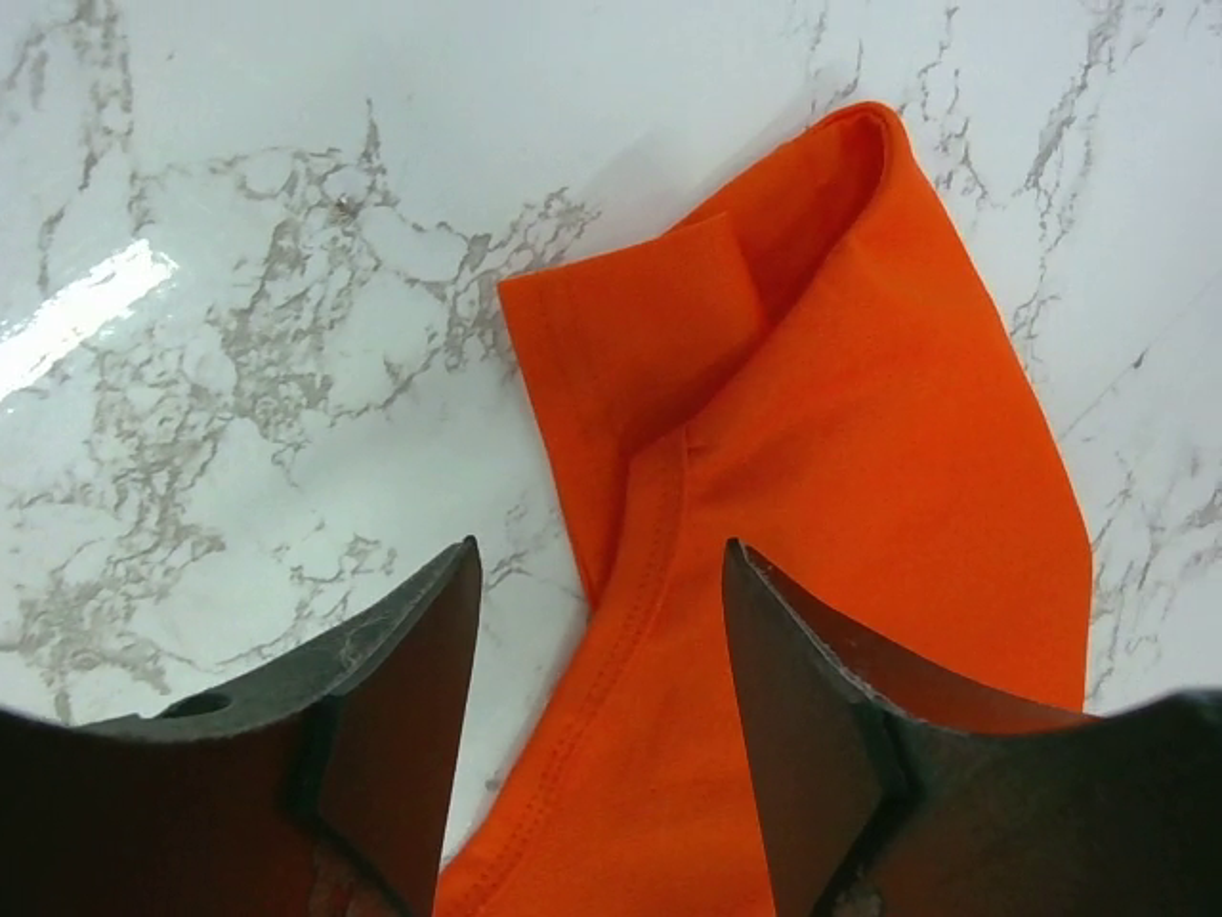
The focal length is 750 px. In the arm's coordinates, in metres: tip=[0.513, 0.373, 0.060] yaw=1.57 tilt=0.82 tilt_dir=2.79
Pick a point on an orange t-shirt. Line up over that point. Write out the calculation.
Orange t-shirt: pixel (841, 480)
Going straight down, the gripper lands at: (540, 525)
Offset right in the picture ~ 0.081 m
Offset up in the picture ~ 0.009 m
Picture right, in the arm's axes = (cos(yaw), sin(yaw)) = (cos(1.57), sin(1.57)) = (0.001, 1.000)
Picture up, in the arm's axes = (-sin(yaw), cos(yaw)) = (-1.000, 0.001)
Move = offset right * picture right + offset up * picture up = 0.081 * (0.001, 1.000) + 0.009 * (-1.000, 0.001) = (-0.009, 0.081) m
New position = tip + move = (0.513, 0.373) + (-0.009, 0.081) = (0.504, 0.454) m
Length of the move = sqrt((-0.009)**2 + 0.081**2) = 0.081 m
Already lined up (within 0.02 m)? 0.081 >= 0.02, so no
